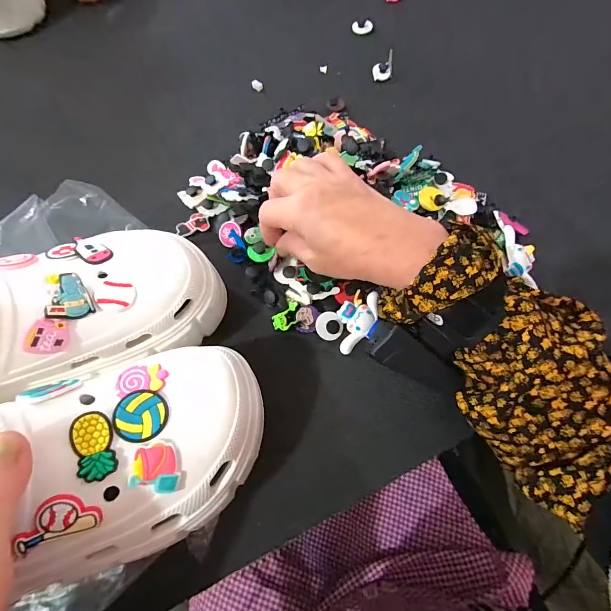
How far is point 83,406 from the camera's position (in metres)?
0.192

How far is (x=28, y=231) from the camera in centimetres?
29.2

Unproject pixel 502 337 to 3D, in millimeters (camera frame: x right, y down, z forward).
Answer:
(127, 20, 225)

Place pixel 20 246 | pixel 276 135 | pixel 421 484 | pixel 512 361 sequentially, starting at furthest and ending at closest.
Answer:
pixel 421 484, pixel 276 135, pixel 20 246, pixel 512 361

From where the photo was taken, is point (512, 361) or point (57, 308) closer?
point (57, 308)

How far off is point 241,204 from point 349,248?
0.461ft

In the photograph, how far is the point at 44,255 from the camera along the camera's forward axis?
23.6cm

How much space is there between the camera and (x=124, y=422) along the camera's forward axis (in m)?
0.192

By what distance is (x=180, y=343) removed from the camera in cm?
26.2

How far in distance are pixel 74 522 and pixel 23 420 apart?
58mm

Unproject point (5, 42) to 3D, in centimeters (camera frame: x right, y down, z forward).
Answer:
(-40.4, -35.5, 46.8)

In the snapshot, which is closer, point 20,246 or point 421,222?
point 421,222

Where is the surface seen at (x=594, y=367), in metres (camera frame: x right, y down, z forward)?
(0.187, 0.039, 0.226)

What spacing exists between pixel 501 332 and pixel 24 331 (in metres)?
0.286

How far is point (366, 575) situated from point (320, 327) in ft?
1.143

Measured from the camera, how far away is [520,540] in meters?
0.479

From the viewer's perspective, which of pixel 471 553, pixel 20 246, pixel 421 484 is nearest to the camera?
pixel 20 246

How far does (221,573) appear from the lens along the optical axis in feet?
0.782

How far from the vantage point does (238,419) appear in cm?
21.2

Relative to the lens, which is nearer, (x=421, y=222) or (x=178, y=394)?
(x=178, y=394)

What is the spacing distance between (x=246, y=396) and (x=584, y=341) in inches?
8.57

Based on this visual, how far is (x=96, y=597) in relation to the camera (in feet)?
0.767

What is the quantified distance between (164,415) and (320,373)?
13.3 centimetres
